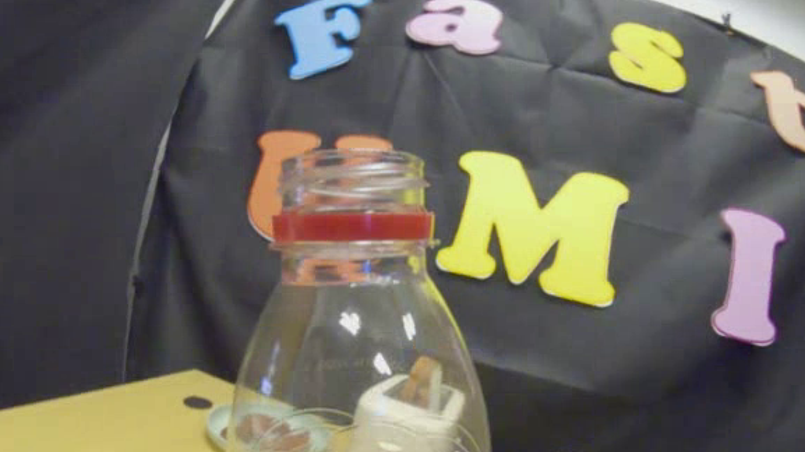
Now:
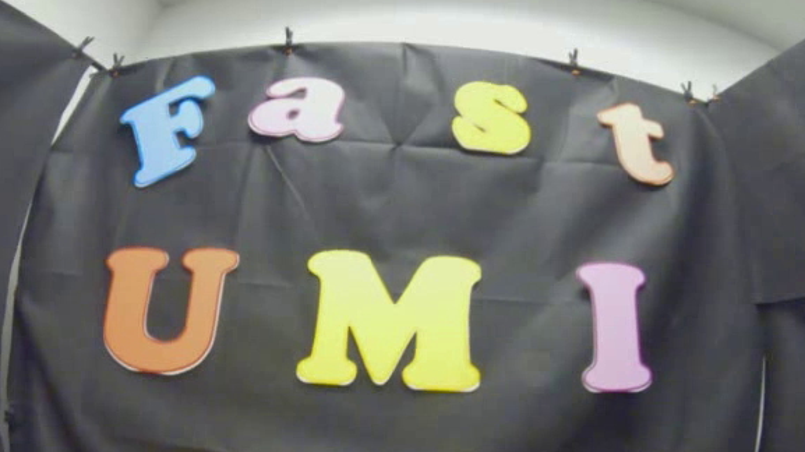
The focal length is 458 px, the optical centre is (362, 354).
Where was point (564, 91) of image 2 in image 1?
[718, 47]
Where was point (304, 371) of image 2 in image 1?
[444, 259]
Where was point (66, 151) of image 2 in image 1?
[218, 46]
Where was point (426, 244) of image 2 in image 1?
[577, 160]
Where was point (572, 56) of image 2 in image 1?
[726, 18]
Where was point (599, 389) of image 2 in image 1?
[725, 334]
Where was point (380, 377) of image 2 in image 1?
[517, 276]
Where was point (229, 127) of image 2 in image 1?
[386, 33]
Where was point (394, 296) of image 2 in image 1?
[541, 202]
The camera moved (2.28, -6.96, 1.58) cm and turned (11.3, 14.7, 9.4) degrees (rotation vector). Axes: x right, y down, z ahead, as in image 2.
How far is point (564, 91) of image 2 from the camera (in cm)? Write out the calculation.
Match in image 1: (718, 47)
Lens distortion: too large to triangulate
Depth: about 96.4 cm
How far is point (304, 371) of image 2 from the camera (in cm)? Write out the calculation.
Match in image 1: (444, 259)
Lens distortion: too large to triangulate
Depth: about 86.7 cm
